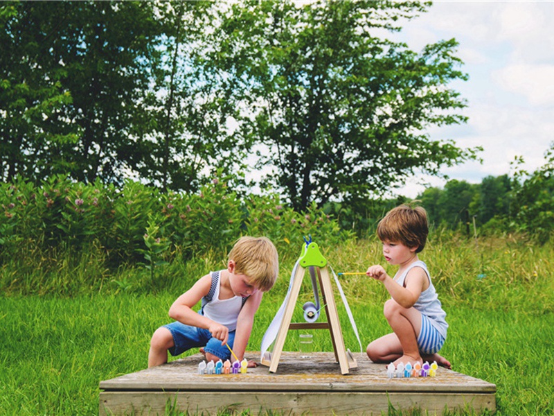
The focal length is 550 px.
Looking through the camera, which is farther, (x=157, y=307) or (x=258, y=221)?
(x=258, y=221)

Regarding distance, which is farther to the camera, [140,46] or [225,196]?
[140,46]

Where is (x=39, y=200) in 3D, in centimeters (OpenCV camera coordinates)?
(-327, -11, 761)

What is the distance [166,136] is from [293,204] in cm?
669

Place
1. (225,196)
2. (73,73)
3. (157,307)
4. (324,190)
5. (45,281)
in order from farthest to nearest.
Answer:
1. (324,190)
2. (73,73)
3. (225,196)
4. (45,281)
5. (157,307)

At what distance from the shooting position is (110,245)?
778 centimetres

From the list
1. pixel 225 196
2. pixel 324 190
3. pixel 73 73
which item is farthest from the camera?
pixel 324 190

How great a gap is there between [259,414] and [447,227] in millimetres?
7287

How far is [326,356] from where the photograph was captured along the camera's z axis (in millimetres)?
3691

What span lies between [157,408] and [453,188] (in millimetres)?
35724

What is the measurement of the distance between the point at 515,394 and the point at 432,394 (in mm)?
962

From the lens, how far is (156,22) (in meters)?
18.0

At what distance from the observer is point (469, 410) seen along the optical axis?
2.65 m

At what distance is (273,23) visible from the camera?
2273 centimetres

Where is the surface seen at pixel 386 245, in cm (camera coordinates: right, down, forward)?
(65, 22, 329)

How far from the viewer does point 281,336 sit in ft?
9.82

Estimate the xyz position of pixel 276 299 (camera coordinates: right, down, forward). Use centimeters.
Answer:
(0, 112, 679)

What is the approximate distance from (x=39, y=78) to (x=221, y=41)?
18.3 ft

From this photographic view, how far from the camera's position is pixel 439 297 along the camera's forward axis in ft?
22.9

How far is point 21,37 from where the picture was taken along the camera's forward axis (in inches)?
639

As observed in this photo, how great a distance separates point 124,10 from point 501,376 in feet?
56.6

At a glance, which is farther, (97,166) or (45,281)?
(97,166)

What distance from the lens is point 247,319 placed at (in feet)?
10.6
